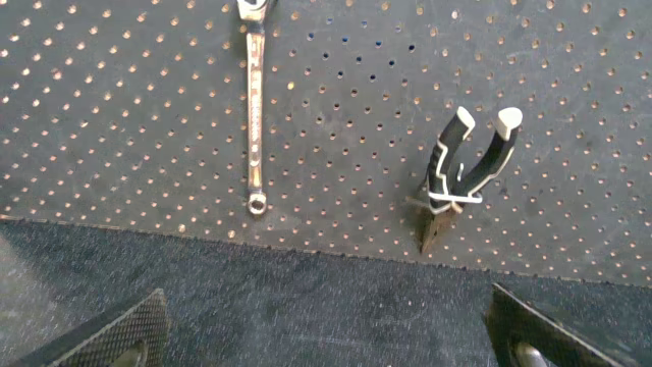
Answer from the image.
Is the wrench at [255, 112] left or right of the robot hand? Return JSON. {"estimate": "left"}
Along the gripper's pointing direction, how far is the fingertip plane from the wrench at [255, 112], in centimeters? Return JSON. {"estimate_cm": 20.0}
